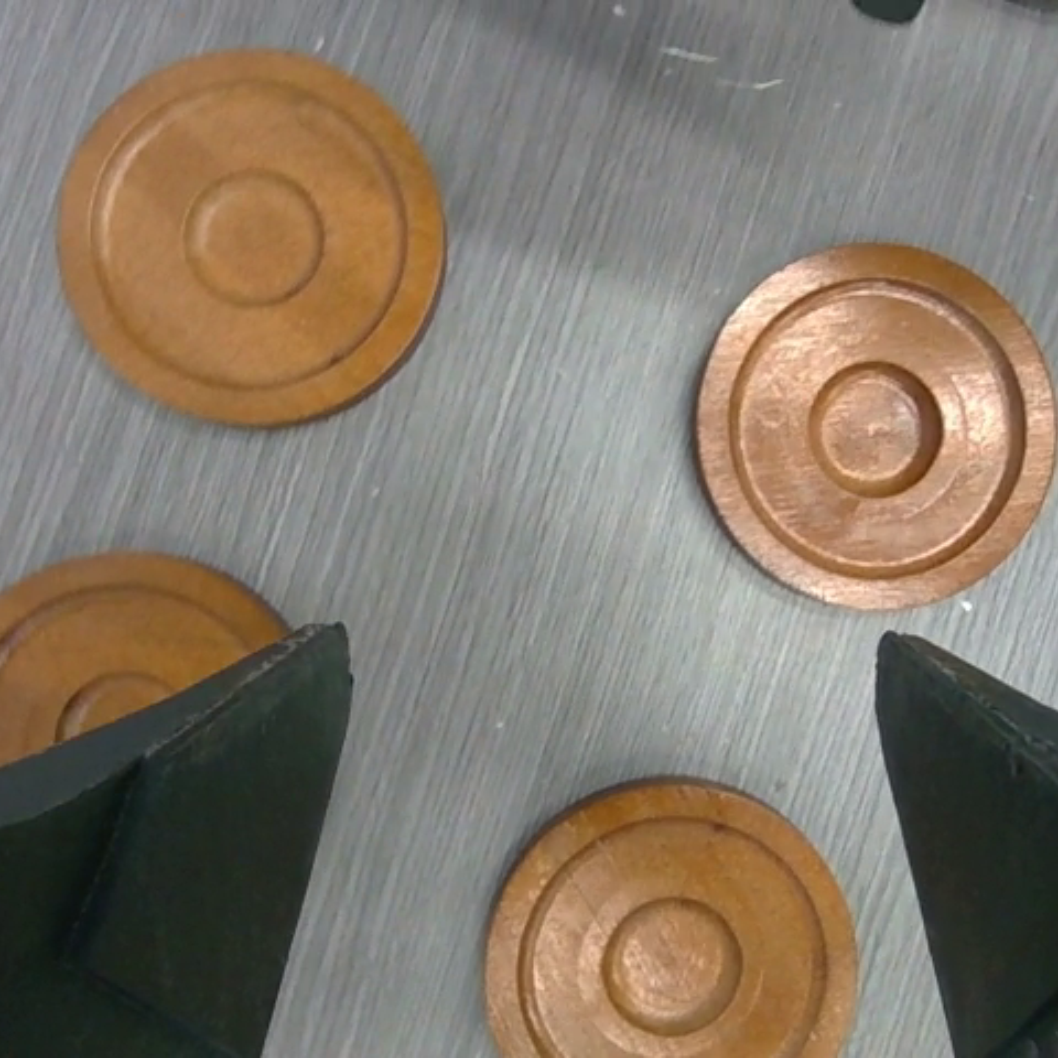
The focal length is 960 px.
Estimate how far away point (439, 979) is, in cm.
28.1
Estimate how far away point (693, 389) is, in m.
0.290
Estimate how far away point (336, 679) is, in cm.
14.5
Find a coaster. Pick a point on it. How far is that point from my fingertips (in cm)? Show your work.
Where the fingertips would meet: pixel (609, 649), depth ~ 14.9 cm
Coaster: pixel (252, 208), depth ~ 27.7 cm
Forward = object depth - fingertip depth = 27.7 - 14.9 = 12.8 cm
Right of the fingertips ~ -10.7 cm
Down from the fingertips ~ -11.4 cm
Distance = sqrt(forward**2 + right**2 + down**2) = sqrt(12.8**2 + (-10.7)**2 + (-11.4)**2) = 20.2 cm
